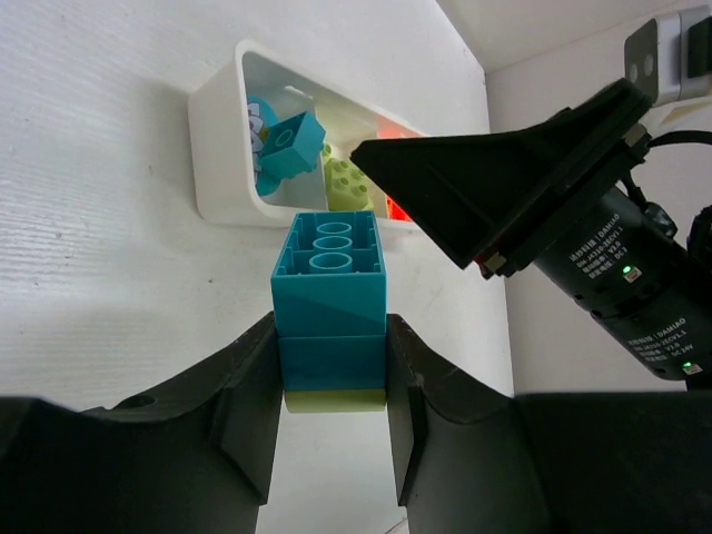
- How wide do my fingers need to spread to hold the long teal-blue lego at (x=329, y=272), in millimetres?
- About 32 millimetres.
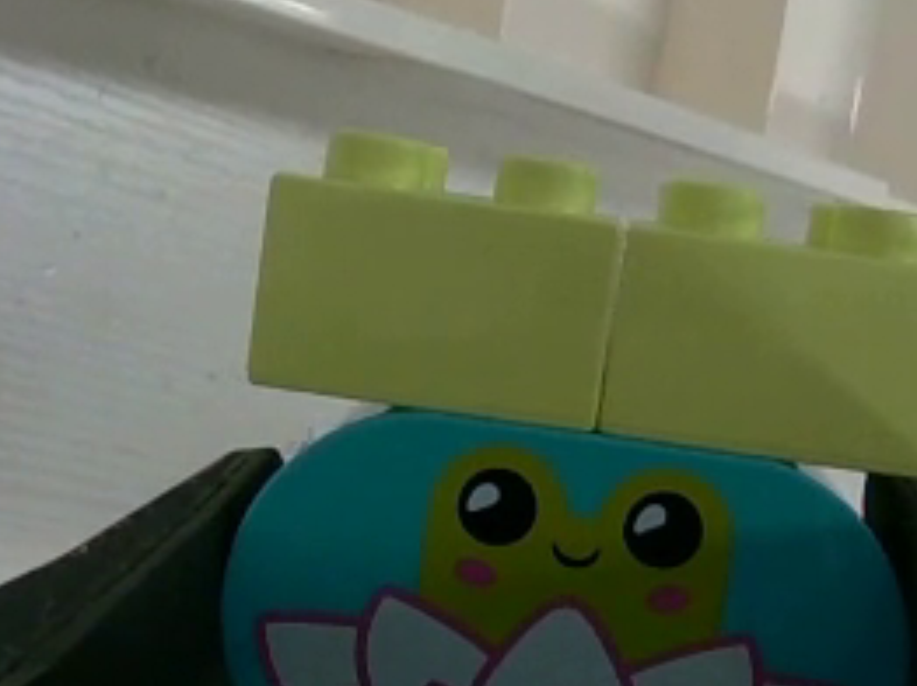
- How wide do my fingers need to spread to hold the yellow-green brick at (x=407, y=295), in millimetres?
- About 19 millimetres.
